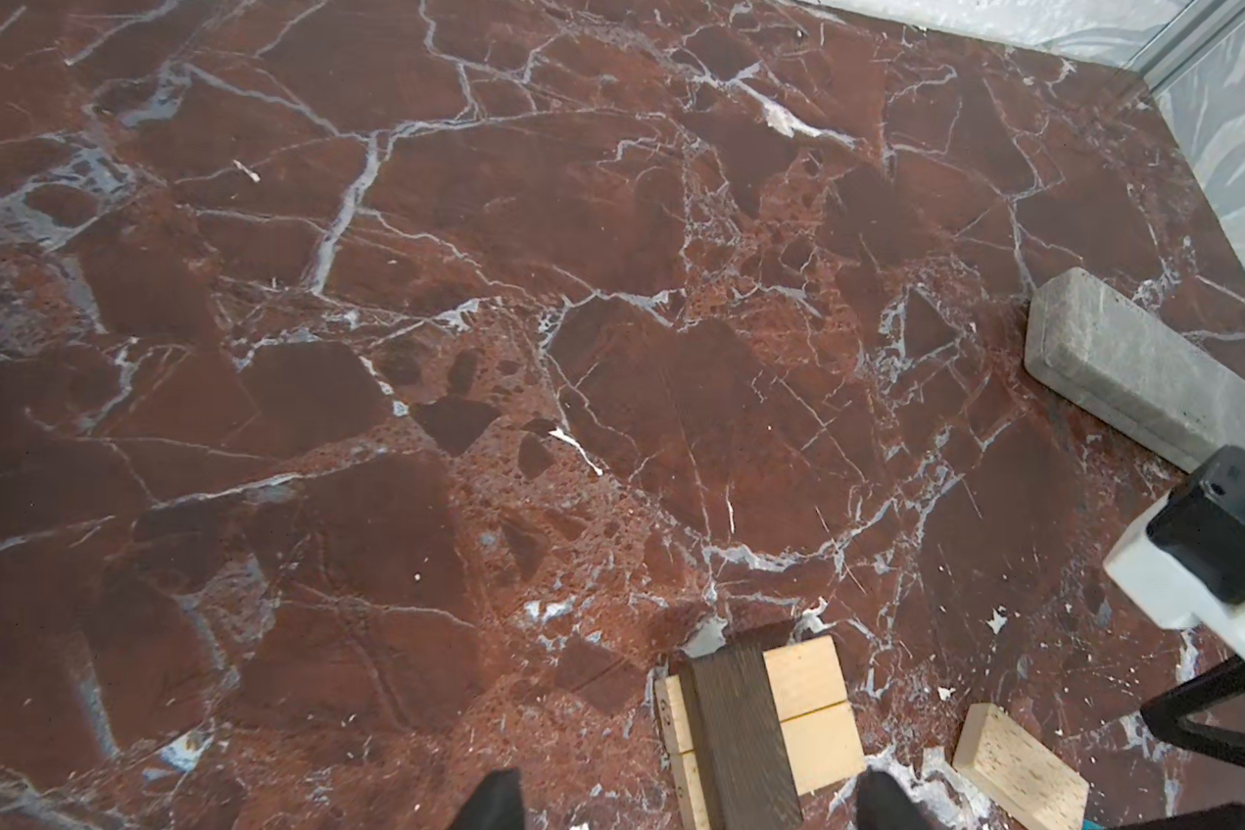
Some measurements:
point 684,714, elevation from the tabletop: 1.5 cm
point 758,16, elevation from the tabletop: 0.0 cm
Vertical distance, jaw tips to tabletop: 15.9 cm
